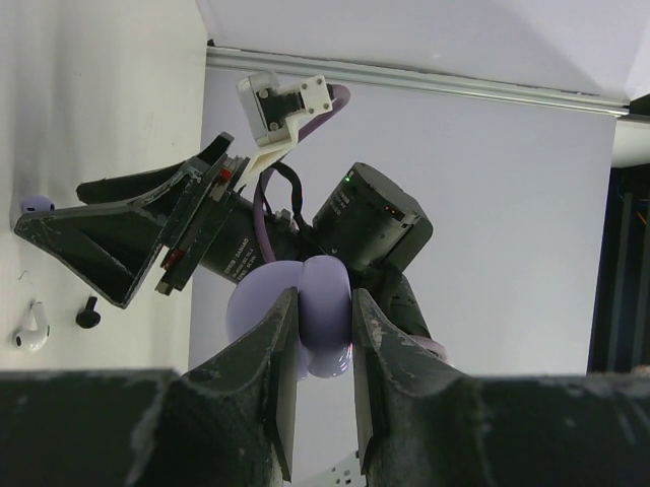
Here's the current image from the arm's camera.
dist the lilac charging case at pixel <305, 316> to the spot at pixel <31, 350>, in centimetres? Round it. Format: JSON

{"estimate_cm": 22}

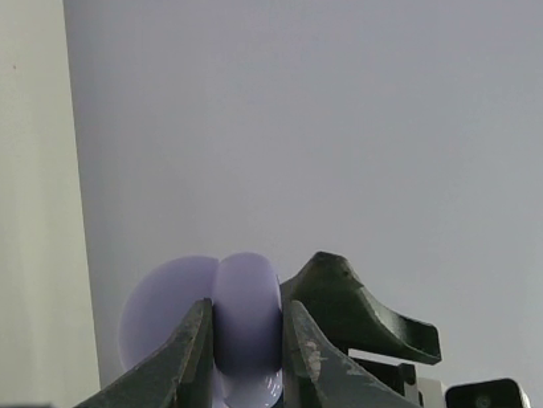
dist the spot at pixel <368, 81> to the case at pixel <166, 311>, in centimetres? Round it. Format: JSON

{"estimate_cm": 67}

